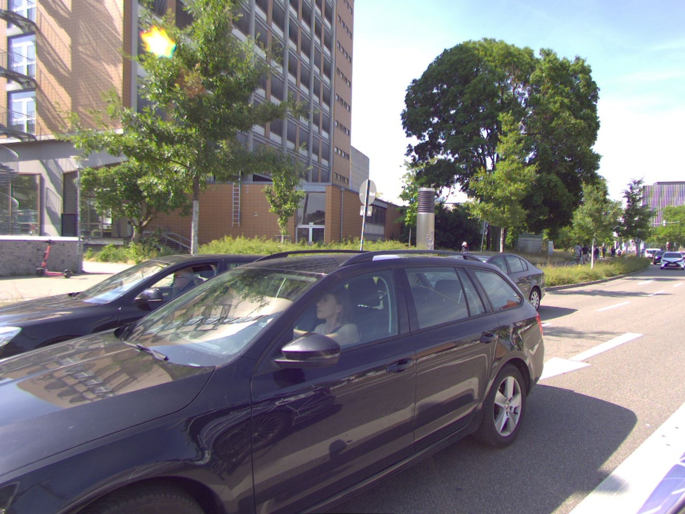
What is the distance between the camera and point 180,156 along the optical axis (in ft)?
25.7

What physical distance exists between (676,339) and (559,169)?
112 ft

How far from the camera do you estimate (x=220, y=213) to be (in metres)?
29.0

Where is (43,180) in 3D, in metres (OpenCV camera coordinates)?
(-20.13, -4.98, 28.91)

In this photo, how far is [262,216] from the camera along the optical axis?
28244mm

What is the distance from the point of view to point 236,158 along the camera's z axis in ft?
24.6

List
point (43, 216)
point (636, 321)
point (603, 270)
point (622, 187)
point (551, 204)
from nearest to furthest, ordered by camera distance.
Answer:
point (636, 321), point (603, 270), point (43, 216), point (622, 187), point (551, 204)

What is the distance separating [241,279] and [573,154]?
3694 centimetres

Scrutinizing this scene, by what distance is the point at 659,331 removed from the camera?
7758mm

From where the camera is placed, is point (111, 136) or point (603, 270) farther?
point (603, 270)

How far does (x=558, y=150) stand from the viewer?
32.6 meters

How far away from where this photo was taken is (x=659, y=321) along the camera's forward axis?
8836 millimetres

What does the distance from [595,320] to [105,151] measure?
33.3 ft

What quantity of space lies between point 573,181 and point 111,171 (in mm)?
34823

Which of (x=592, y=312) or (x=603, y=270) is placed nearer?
(x=592, y=312)

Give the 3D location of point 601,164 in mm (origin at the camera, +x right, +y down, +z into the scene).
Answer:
(20186, -6938, 32726)

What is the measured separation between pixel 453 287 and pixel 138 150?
6.35 metres

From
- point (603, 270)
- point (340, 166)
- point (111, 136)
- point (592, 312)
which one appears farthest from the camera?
point (340, 166)

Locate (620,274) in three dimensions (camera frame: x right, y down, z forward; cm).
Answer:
(1635, 98, 2482)

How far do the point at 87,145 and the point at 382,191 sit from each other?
70760mm

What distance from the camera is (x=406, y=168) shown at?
256 ft

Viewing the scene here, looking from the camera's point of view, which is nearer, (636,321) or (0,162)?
(636,321)

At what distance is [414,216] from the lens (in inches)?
1026
